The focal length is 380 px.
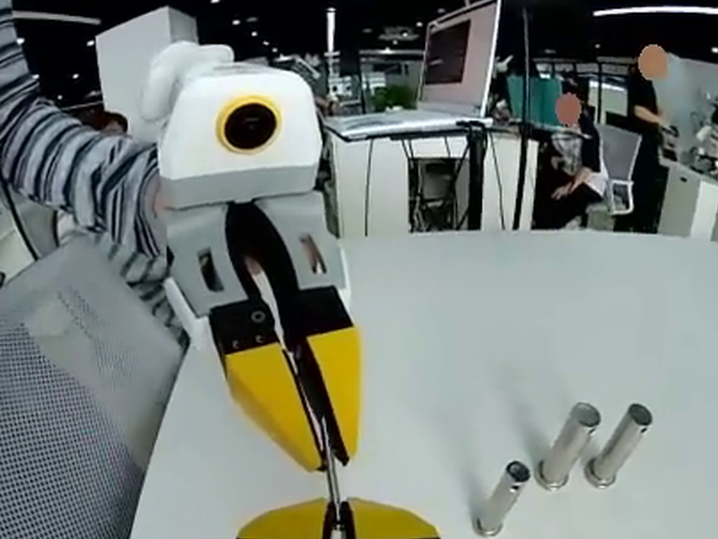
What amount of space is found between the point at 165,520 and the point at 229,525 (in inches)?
1.81

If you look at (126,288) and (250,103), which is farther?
(126,288)

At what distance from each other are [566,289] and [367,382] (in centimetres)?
30.2

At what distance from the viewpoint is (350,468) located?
224 mm

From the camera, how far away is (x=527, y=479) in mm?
149

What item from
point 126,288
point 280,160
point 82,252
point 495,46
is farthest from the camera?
point 495,46

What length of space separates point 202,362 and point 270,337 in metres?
0.235

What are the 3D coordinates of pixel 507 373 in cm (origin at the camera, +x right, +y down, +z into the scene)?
(13.3, 8.6, 30.4)

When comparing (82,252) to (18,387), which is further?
(82,252)

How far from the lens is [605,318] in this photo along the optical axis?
37.4 centimetres

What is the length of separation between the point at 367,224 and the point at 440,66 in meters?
1.516

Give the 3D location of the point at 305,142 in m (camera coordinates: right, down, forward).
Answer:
(-0.023, -0.059, 0.165)

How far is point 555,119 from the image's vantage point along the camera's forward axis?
152.2 centimetres

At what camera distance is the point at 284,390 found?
0.390 ft

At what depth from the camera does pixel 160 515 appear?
7.14 inches

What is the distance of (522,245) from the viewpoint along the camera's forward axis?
55.3 cm

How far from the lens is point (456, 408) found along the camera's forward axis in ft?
0.887

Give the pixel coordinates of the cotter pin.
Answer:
(330, 465)
